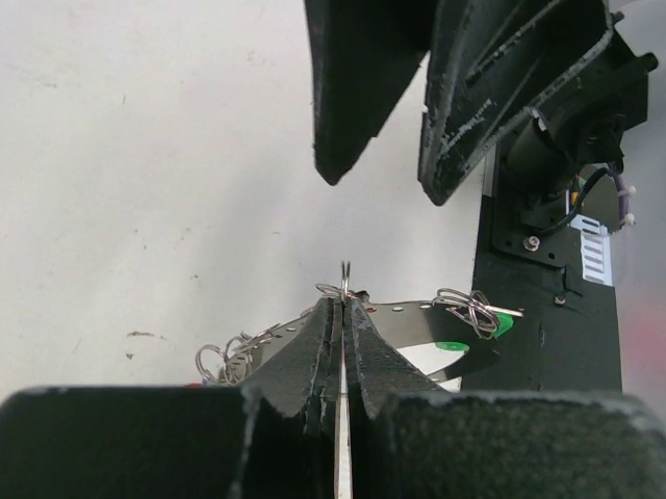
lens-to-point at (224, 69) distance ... 459 mm
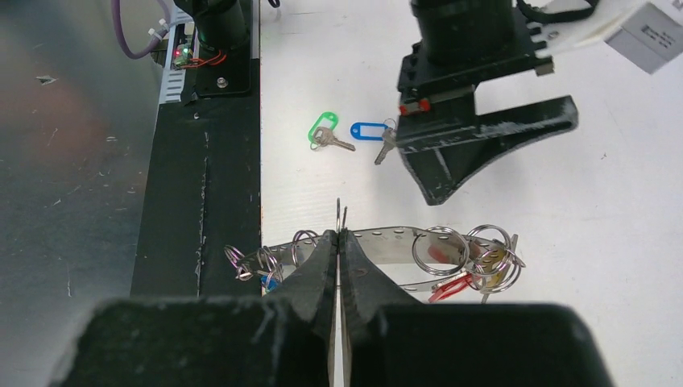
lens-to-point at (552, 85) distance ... 459 mm
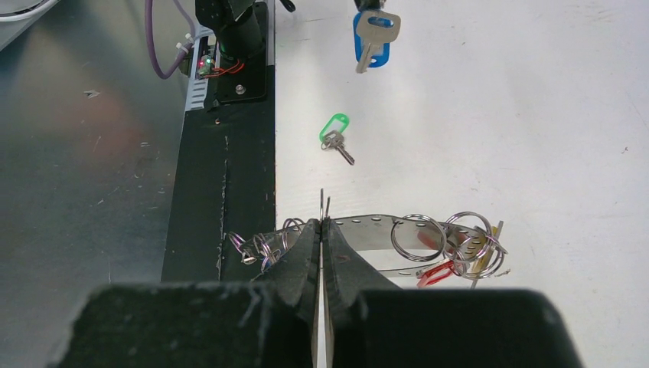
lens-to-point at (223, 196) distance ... 396 mm
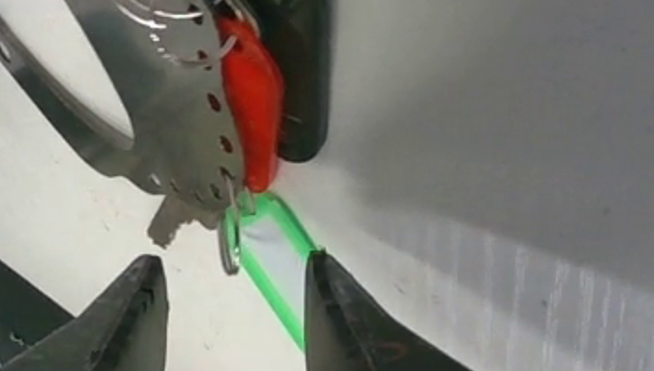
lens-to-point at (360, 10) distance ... 131 mm
